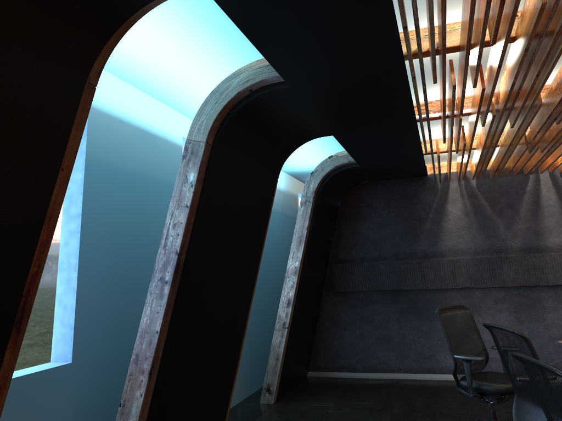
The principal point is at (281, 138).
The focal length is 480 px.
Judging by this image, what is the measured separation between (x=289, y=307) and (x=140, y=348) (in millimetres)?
3304

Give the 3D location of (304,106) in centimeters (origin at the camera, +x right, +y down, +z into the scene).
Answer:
(21, -28, 417)

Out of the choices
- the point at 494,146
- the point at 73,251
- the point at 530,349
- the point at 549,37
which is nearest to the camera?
the point at 549,37

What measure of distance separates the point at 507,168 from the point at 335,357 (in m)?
3.98

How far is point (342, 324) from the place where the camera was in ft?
25.6

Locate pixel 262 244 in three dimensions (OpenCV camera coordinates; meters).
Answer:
(-0.20, 1.11, 5.05)

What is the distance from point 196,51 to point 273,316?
5.34 meters

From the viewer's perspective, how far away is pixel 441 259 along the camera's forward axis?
7540 mm

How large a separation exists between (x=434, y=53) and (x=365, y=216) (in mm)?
5469

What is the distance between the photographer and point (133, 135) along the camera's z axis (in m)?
4.84

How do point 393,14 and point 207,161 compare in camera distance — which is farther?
point 207,161

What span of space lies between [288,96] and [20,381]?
2778 mm

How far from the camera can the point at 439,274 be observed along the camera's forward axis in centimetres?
749

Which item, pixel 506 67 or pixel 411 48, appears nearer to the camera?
pixel 411 48

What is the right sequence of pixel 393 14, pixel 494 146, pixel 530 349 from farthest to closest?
pixel 494 146, pixel 530 349, pixel 393 14

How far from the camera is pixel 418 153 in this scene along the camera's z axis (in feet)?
20.1

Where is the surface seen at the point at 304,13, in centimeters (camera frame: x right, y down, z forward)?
(13, -69, 266)

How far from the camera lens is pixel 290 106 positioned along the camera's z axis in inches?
163

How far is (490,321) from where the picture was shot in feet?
23.4

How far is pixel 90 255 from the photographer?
4042mm

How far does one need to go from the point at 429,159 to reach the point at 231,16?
7.16m

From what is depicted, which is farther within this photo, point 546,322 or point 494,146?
point 546,322

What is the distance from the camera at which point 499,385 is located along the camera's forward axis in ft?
14.3
